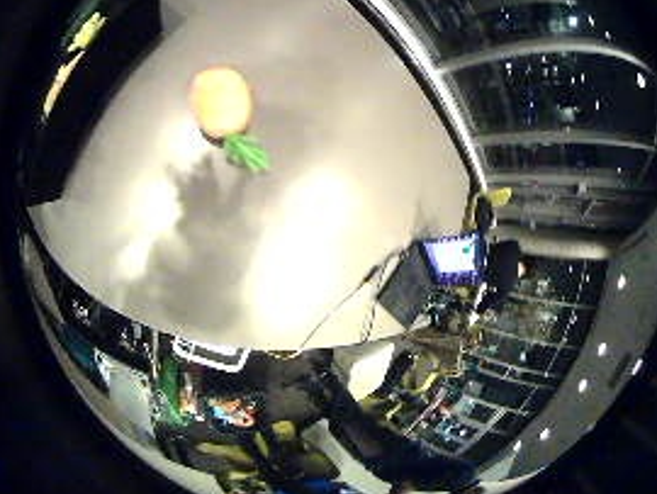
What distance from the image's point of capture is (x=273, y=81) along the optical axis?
24.8 cm

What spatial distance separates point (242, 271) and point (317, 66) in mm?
459

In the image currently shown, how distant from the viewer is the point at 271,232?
34.7cm

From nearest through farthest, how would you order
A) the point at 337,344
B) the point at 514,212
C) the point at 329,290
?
the point at 329,290
the point at 337,344
the point at 514,212

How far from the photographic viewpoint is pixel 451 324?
1.285 meters

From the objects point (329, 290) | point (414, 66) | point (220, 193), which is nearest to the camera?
point (220, 193)

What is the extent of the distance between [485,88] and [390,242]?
2656mm

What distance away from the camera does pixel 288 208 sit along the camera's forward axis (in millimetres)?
351

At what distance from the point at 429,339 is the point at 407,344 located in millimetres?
1211

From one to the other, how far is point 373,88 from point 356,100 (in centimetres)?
8.9

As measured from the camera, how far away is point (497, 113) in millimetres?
1368

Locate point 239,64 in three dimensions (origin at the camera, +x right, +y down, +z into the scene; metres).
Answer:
(-0.178, -0.311, 0.204)

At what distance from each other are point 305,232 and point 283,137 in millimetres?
197

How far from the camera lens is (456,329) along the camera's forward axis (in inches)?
50.24

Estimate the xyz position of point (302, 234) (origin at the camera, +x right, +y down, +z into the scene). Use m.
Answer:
(-0.054, -0.024, 0.386)

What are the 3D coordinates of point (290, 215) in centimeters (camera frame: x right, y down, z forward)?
(-7.6, -6.1, 35.9)

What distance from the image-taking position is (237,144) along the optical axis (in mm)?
222

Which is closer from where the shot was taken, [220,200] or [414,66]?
[220,200]

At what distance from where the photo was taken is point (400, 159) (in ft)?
1.615

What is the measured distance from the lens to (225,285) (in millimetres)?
325

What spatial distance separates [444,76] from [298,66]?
2103mm

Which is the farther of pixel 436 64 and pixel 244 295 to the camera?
pixel 436 64
